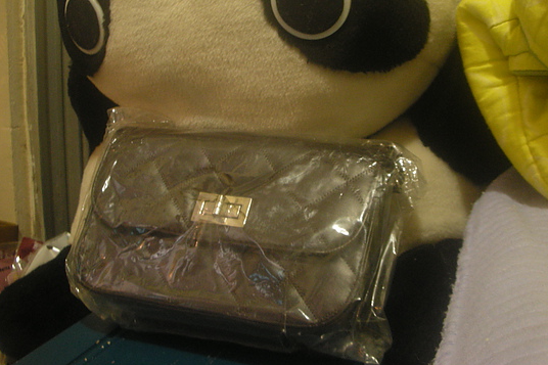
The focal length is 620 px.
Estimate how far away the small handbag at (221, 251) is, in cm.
46.0
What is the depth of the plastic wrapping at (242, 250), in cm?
46.0
